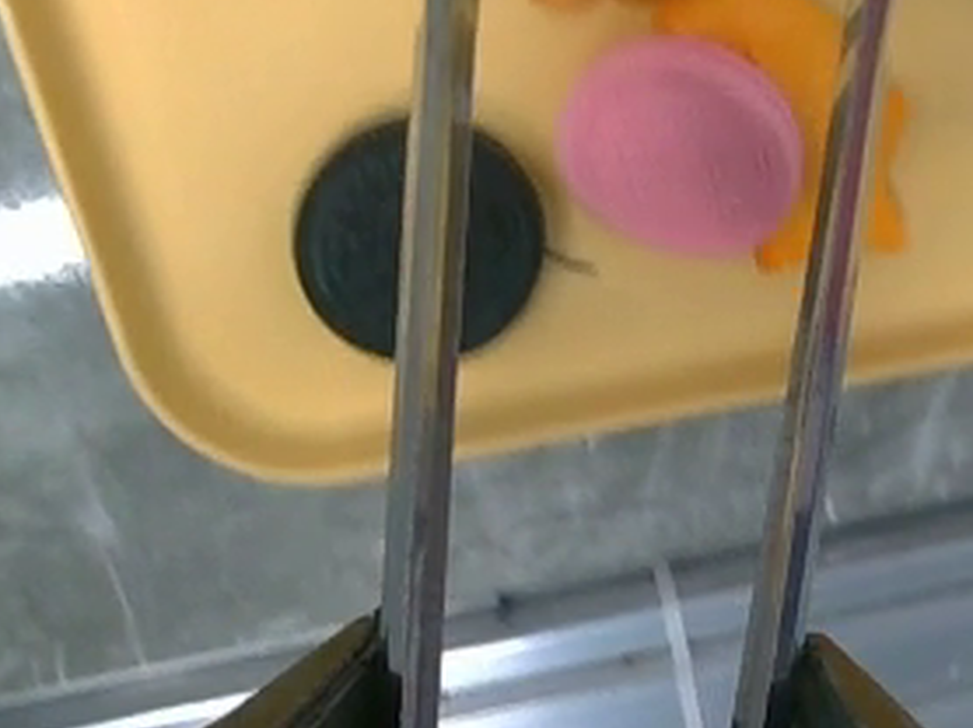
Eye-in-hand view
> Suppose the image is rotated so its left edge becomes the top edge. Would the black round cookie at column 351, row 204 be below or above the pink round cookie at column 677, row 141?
Above
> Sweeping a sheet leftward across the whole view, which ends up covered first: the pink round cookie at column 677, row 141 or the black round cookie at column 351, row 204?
The pink round cookie
